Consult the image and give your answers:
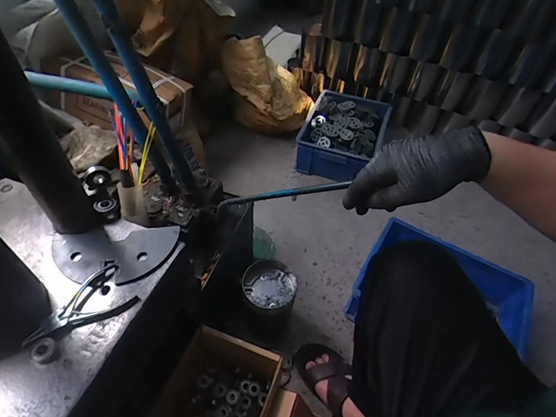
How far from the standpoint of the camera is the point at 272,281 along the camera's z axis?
2.733 ft

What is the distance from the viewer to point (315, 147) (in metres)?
1.260

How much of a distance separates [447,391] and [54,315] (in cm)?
51.7

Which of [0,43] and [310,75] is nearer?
[0,43]

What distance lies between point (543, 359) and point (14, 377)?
1202 millimetres

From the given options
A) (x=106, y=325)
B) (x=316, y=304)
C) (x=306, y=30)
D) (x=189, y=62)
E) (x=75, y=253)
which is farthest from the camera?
(x=306, y=30)

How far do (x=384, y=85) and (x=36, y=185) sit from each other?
1.577 meters

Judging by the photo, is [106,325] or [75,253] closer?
[106,325]

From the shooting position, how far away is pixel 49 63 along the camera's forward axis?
998 mm

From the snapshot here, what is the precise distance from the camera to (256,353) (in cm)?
68.9

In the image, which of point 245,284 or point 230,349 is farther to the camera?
point 245,284

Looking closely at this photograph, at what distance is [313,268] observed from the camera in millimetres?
1088

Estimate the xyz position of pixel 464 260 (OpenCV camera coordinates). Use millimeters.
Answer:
(550, 155, 1014)

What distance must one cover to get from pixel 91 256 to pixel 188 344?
1.272 feet

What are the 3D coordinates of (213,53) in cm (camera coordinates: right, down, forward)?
(-23.5, -56.6, 125.3)

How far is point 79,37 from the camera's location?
507mm

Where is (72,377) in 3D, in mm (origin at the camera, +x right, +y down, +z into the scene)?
(-253, 209, 424)

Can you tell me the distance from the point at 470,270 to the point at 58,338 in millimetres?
1026

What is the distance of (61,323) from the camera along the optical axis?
0.453 meters

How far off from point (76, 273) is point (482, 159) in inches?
21.93

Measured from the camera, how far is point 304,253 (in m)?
1.126

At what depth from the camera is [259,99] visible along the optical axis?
4.295ft

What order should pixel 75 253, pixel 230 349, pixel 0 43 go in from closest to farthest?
pixel 0 43 → pixel 75 253 → pixel 230 349
